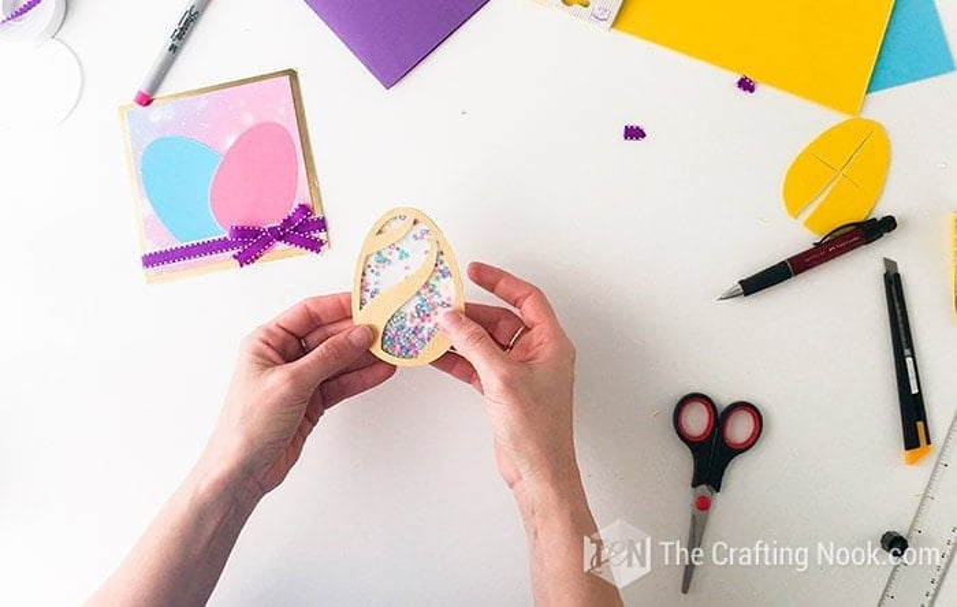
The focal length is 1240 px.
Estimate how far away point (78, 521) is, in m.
0.897
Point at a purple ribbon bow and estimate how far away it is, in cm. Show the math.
Position in the image: (250, 241)
Edges: (142, 261), (324, 226)
Apparent size = √((324 − 142)² + (261 − 226)²) = 185 px
True size ≈ 13.3 cm
Depth = focal length × true size ÷ apparent size = 1240 × 13.3 ÷ 185 = 89.1 cm
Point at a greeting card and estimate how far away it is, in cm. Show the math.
Position in the image: (224, 177)
Edges: (145, 272), (298, 86)
Apparent size = √((298 − 145)² + (272 − 86)²) = 241 px
True size ≈ 17.4 cm
Depth = focal length × true size ÷ apparent size = 1240 × 17.4 ÷ 241 = 89.5 cm
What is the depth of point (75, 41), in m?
0.911
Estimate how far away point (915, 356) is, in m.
0.876
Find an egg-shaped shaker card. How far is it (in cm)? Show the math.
Position in the image: (406, 287)
Edges: (403, 208), (408, 365)
Apparent size = √((408 − 403)² + (365 − 208)²) = 157 px
True size ≈ 10.7 cm
Depth = focal length × true size ÷ apparent size = 1240 × 10.7 ÷ 157 = 84.5 cm
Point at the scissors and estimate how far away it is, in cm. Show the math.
Position in the image: (711, 454)
Edges: (684, 594), (714, 402)
Apparent size = √((714 − 684)² + (594 − 402)²) = 194 px
True size ≈ 13.6 cm
Depth = focal length × true size ÷ apparent size = 1240 × 13.6 ÷ 194 = 86.9 cm
